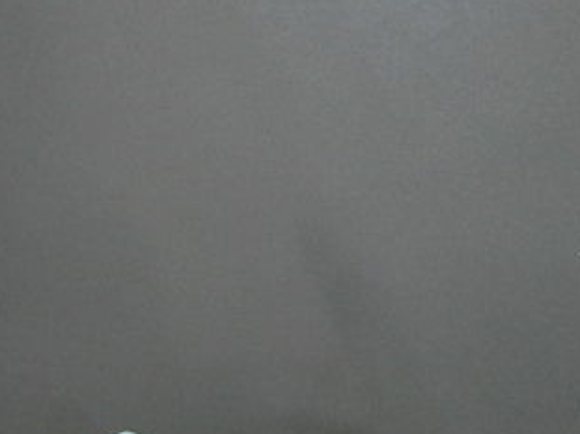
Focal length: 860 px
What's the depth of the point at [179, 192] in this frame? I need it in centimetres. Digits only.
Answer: 31.1
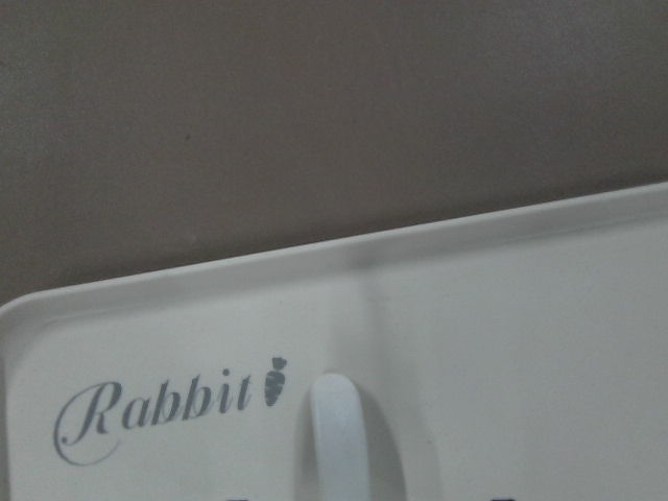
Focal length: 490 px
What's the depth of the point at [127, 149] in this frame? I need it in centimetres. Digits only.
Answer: 19.6
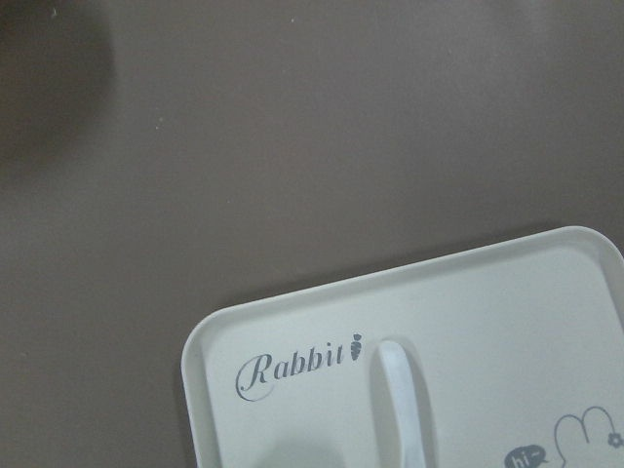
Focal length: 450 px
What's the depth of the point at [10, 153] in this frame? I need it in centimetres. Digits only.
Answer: 31.9
